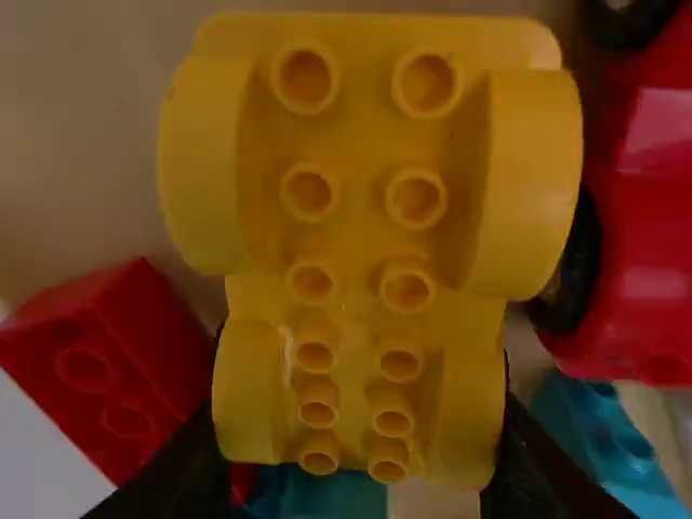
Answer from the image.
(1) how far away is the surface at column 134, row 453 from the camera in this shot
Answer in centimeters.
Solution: 10
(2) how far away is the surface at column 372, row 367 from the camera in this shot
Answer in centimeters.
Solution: 8
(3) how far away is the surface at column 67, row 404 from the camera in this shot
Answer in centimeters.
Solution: 9
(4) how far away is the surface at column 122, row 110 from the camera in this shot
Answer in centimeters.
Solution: 9
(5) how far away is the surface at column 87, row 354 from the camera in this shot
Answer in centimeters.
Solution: 9
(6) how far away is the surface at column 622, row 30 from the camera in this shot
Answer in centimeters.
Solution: 6
